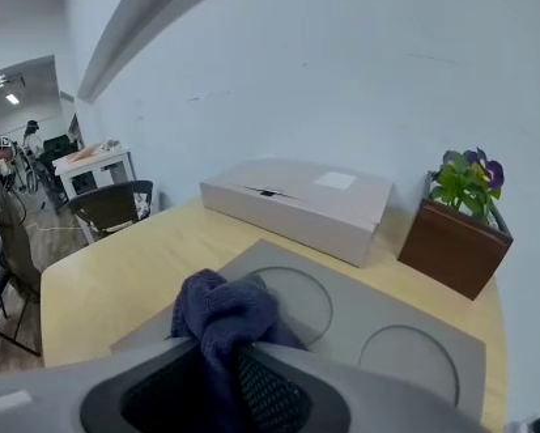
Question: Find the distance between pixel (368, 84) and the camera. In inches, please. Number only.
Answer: 14.7

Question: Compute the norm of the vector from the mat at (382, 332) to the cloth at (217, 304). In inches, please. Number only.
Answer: 4.8

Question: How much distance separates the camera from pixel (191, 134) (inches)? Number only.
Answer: 30.0

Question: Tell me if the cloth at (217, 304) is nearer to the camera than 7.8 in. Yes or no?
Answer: Yes

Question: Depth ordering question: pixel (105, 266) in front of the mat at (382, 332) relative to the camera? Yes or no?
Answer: No

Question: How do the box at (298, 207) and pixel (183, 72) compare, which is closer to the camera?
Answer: box at (298, 207)

